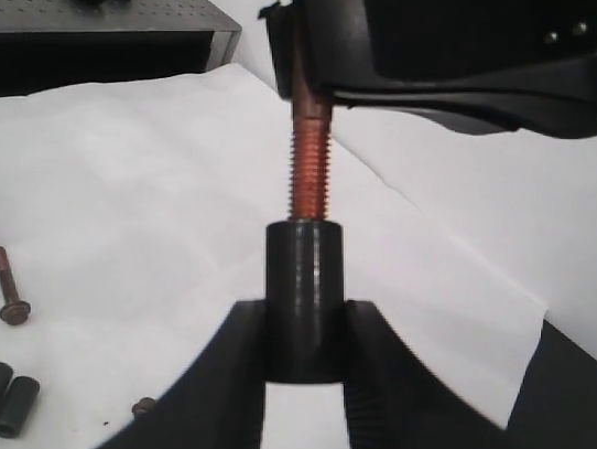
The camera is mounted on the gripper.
How far does the camera sit from the black sleeve at (x=304, y=295)? Answer in inches. Round it.
=> 4 inches
Who is nearer to the camera, the point at (x=12, y=114) or the point at (x=136, y=403)?
=> The point at (x=136, y=403)
checking depth order, the point at (x=56, y=135) or the point at (x=536, y=172) nearer the camera?
=> The point at (x=56, y=135)
Estimate how far from the lens the point at (x=404, y=34) is. Answer in inches. Round it.
=> 4 inches
